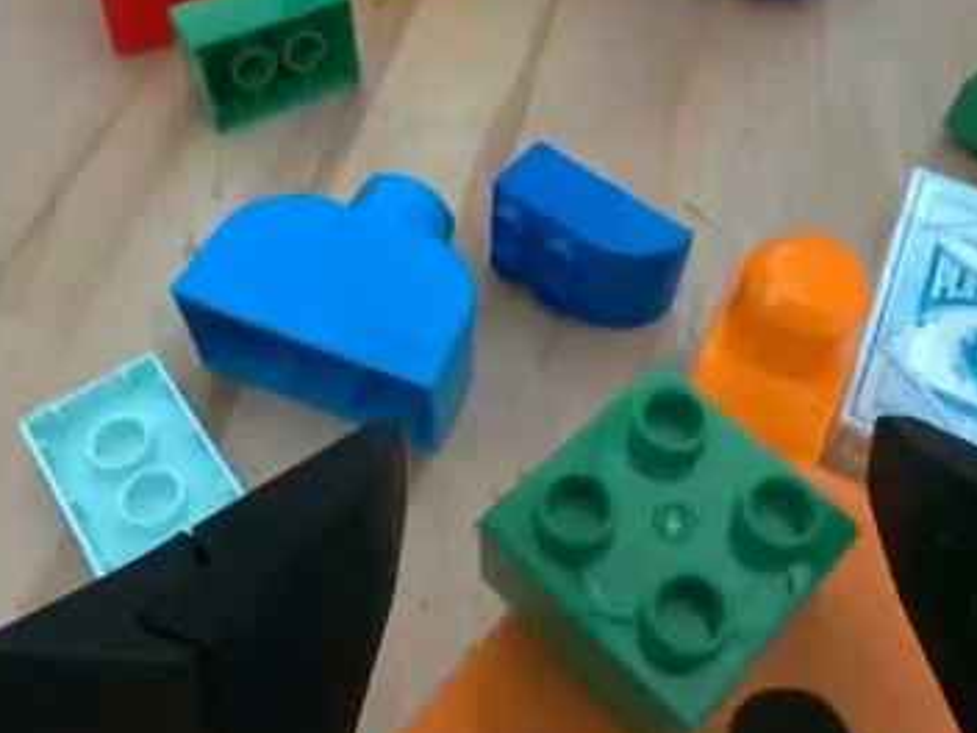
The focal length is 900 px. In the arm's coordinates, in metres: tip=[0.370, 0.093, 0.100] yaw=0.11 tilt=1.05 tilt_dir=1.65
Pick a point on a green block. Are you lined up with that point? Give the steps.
Green block: pixel (670, 528)
Spot straight below the gripper: (634, 452)
Offset right in the picture ≈ 0.003 m
Offset up in the picture ≈ -0.010 m
Picture right, in the arm's axes = (cos(yaw), sin(yaw)) = (cos(0.11), sin(0.11)) = (0.994, 0.110)
Picture up, in the arm's axes = (-sin(yaw), cos(yaw)) = (-0.110, 0.994)
Move = offset right · picture right + offset up · picture up = 0.003 · (0.994, 0.110) + (-0.010) · (-0.110, 0.994) = (0.004, -0.010) m
New position = tip + move = (0.370, 0.093) + (0.004, -0.010) = (0.374, 0.083) m
Length of the move = √(0.004² + (-0.010)²) = 0.011 m
Lined up (within 0.02 m)? 0.011 < 0.02, so yes
